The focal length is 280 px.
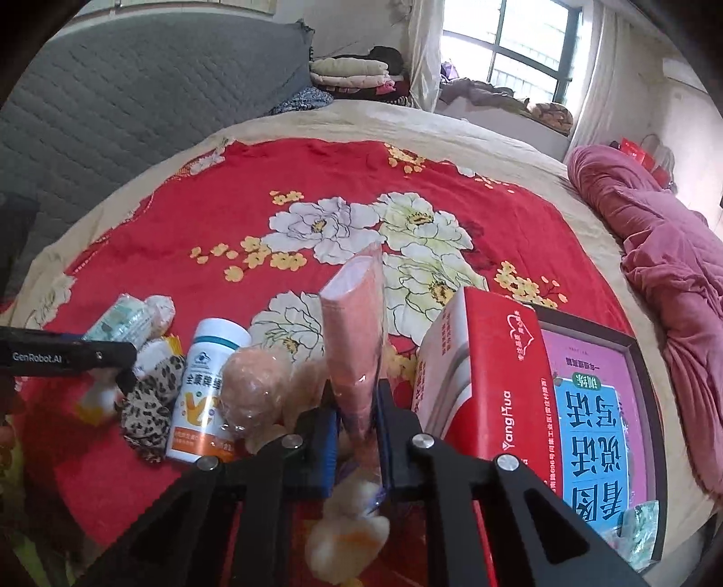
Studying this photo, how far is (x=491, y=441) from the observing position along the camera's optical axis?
0.108 meters

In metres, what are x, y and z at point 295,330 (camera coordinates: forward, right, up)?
(0.236, -0.055, -0.013)

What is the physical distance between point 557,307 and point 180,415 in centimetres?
41.3

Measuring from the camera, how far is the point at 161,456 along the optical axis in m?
0.134

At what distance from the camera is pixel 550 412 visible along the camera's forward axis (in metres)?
0.121

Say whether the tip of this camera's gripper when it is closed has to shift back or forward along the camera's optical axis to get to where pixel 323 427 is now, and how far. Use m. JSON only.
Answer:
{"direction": "back", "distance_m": 0.044}

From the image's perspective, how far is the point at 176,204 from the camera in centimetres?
37.9

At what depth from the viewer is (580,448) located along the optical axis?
17.4 centimetres

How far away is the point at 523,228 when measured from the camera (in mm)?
415

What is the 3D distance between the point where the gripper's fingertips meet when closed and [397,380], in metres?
0.092

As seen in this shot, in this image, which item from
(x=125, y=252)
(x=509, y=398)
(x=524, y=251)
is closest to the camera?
(x=509, y=398)

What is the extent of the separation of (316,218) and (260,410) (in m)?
0.292

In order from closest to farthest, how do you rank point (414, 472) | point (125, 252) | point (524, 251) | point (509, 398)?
1. point (414, 472)
2. point (509, 398)
3. point (125, 252)
4. point (524, 251)

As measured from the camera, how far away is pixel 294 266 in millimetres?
292

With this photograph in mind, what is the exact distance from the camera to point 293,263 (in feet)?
0.971

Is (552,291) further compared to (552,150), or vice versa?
(552,150)

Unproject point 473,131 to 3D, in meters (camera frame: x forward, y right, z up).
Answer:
(1.080, 0.575, 0.924)

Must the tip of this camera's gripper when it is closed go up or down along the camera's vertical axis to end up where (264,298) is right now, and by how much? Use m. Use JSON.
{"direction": "up", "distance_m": 0.053}

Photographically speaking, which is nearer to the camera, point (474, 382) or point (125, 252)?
point (474, 382)

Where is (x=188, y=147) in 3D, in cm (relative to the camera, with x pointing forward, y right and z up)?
(65.7, -55.7, 55.2)

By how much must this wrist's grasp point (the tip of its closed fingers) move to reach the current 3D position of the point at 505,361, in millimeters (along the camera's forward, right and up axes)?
(9, 81, 11)

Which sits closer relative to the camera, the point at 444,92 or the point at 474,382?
the point at 474,382

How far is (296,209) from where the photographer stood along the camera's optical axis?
0.379m

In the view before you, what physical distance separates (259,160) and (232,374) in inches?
20.56

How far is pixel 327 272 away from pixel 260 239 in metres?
0.109

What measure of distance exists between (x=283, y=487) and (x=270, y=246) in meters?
0.300

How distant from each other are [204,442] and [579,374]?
1.144ft
